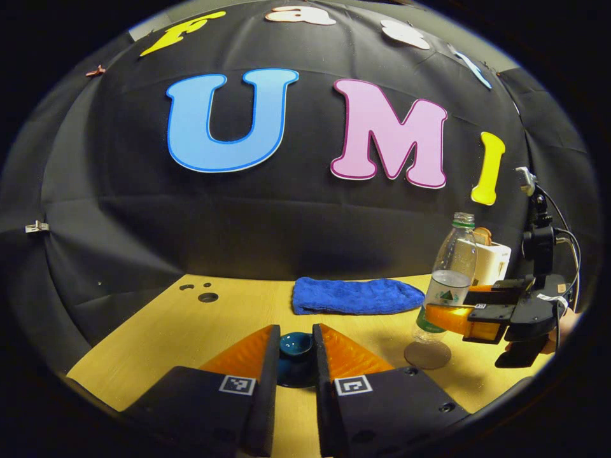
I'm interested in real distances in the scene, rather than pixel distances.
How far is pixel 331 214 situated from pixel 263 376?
17.30 inches

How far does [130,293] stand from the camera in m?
0.44

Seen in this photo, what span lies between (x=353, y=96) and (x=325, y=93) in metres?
0.07

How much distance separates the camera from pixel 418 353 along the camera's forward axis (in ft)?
0.82

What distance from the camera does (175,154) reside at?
37.8 centimetres

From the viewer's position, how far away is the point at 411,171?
0.45 meters

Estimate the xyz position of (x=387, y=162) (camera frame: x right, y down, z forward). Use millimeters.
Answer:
(198, -180, 442)

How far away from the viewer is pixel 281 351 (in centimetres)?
10.7

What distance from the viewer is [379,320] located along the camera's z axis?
38.2cm

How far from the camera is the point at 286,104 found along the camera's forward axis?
1.240ft

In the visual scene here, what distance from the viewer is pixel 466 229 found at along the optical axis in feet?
0.61

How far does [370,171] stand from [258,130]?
27.1cm

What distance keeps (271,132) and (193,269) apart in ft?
1.60

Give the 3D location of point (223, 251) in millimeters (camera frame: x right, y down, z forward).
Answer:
(-219, 68, 520)

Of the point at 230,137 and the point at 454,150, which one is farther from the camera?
the point at 454,150

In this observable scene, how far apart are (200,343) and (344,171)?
0.49m

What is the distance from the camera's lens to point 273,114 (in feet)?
1.24

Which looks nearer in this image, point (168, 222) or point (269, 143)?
point (269, 143)

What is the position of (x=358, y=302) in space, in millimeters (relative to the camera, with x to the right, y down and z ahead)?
(123, 192, 440)

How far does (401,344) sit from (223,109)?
0.66 m

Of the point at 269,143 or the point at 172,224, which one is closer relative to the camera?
the point at 269,143
